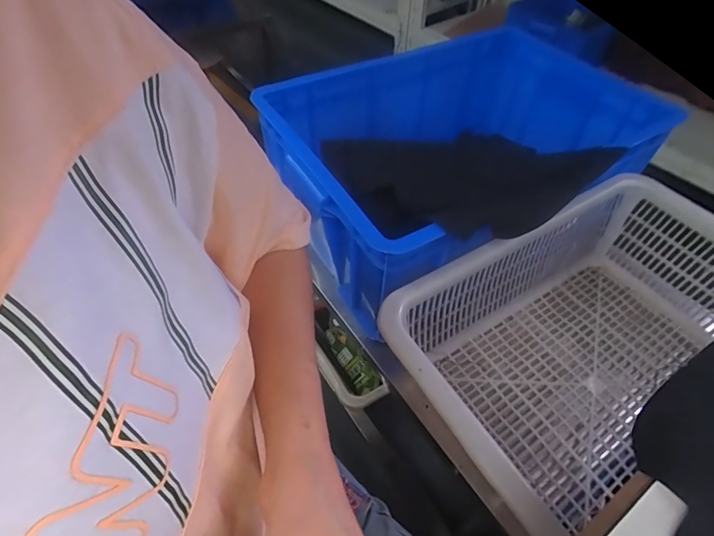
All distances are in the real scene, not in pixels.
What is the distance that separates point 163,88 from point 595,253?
0.675 m

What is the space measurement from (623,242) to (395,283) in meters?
0.432

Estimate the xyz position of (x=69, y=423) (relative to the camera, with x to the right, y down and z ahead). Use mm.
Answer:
(-95, 51, 131)

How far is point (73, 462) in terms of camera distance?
13.1cm

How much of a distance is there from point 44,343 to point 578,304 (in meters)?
0.639

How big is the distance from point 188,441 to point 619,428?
1.679ft

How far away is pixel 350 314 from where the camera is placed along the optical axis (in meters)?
0.575

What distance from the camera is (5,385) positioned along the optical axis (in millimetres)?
125

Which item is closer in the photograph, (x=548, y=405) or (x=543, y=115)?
(x=548, y=405)

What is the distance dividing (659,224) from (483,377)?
1.172ft

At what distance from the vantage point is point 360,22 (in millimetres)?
2327

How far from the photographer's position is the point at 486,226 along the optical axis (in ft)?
1.399

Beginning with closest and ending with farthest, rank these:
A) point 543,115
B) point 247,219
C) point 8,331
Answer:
point 8,331 < point 247,219 < point 543,115

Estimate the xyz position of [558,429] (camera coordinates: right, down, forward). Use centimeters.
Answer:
(24.0, 19.2, 47.4)

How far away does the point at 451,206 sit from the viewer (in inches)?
16.93

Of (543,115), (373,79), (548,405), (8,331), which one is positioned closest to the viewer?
(8,331)

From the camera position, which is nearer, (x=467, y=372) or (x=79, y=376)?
(x=79, y=376)

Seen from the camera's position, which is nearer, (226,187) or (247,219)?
(226,187)

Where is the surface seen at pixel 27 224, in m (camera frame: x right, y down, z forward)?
(-0.105, -0.014, 0.126)

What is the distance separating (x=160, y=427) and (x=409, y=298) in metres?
0.299

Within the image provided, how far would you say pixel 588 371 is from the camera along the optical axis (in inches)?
20.79

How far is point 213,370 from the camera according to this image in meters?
0.208

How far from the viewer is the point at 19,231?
0.410 feet
